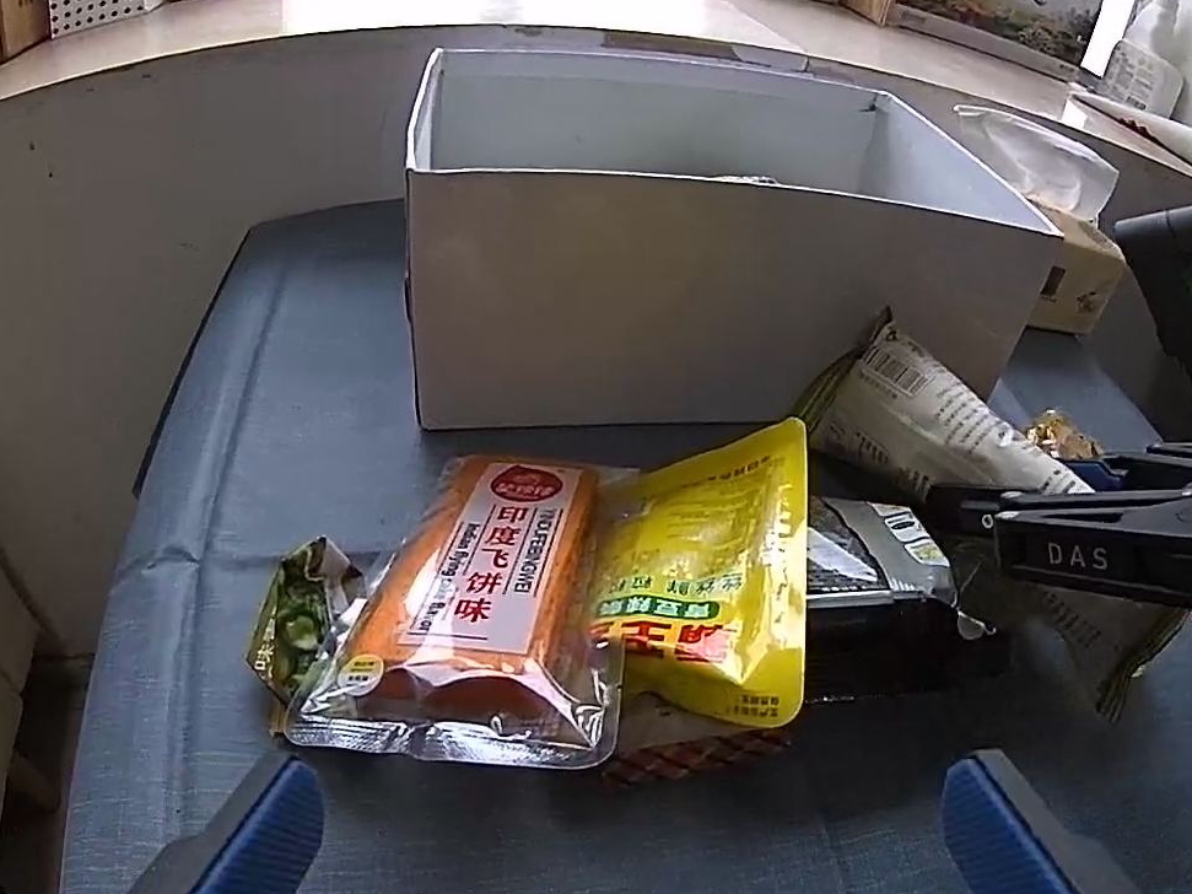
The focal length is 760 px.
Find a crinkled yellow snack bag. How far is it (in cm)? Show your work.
Location: (702, 582)
Endpoints: (598, 569), (806, 573)
Size in pixels = sqrt((806 - 598)**2 + (573 - 569)**2) = 208 px
Physical size ~ 6.7 cm
Distance from the camera = focal length * physical size / size in pixels = 760 * 6.7 / 208 = 24.5 cm
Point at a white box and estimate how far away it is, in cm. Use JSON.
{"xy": [635, 240], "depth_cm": 26.6}
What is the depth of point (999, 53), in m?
0.694
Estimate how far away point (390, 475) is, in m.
0.299
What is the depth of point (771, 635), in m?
0.203
